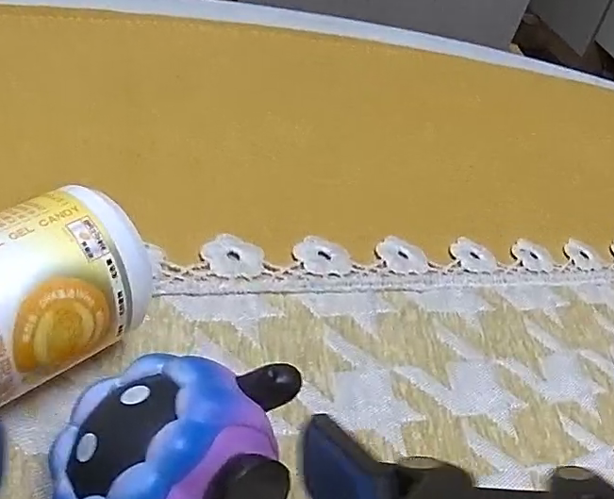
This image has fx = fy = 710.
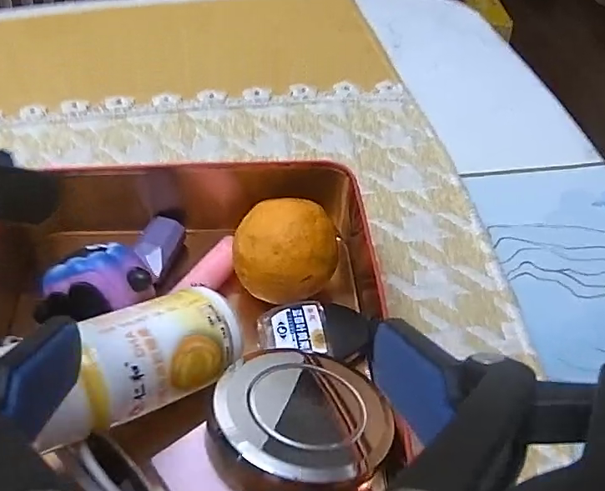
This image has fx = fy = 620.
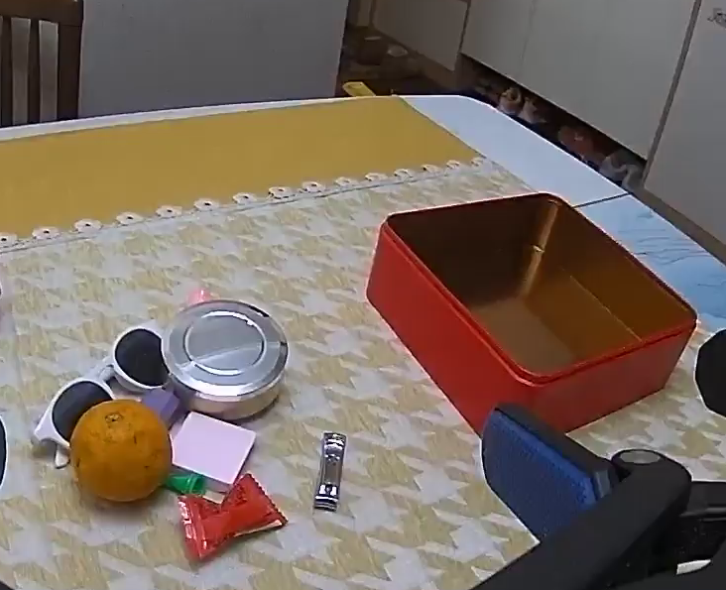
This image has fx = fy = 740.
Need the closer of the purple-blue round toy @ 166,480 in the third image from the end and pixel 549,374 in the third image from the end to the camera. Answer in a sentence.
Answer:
Pretty sure it's the purple-blue round toy @ 166,480 in the third image from the end.
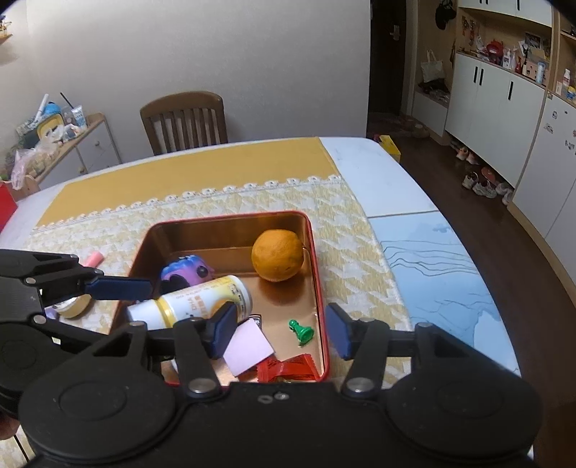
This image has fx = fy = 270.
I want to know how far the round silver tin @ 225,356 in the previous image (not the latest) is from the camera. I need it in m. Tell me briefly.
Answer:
About 0.430m.
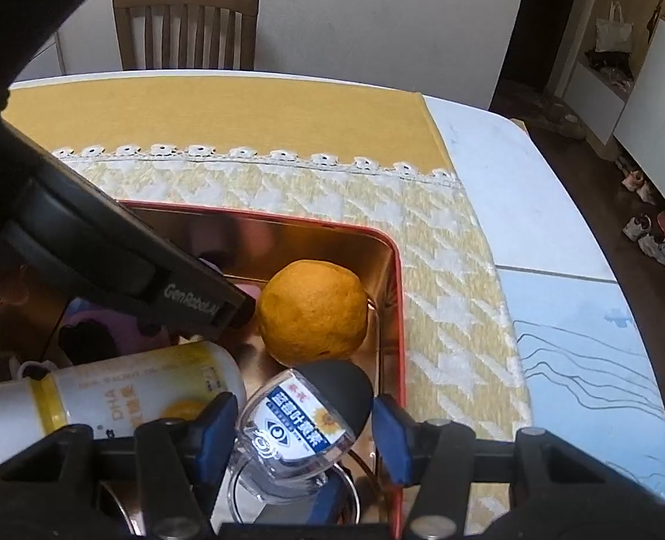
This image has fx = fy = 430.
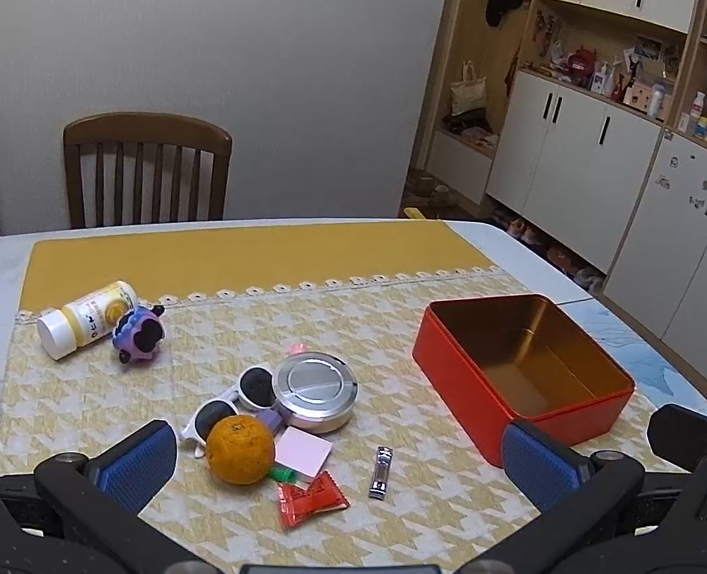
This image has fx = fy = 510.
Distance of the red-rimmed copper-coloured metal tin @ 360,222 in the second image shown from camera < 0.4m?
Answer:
Yes
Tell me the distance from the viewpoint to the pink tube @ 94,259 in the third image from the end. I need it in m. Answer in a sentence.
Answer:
That's 0.325m.
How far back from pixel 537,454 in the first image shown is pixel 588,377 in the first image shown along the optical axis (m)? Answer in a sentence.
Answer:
It's 0.036m farther away.
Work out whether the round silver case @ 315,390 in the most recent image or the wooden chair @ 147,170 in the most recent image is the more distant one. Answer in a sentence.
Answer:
The wooden chair, it's more distant.
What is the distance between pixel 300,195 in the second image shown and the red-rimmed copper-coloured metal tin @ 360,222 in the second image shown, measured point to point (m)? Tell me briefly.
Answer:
approx 0.049m
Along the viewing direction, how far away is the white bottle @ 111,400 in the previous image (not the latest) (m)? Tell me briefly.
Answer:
Estimated at 0.133m.
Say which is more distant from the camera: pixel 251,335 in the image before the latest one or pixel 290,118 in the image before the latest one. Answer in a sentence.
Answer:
Pixel 290,118 in the image before the latest one is further.
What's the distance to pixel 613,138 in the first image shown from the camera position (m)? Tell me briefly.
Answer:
Roughly 0.435m.
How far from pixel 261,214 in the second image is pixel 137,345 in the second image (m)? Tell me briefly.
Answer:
approx 0.097m
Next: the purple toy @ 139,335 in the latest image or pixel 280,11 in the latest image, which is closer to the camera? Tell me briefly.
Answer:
the purple toy @ 139,335 in the latest image
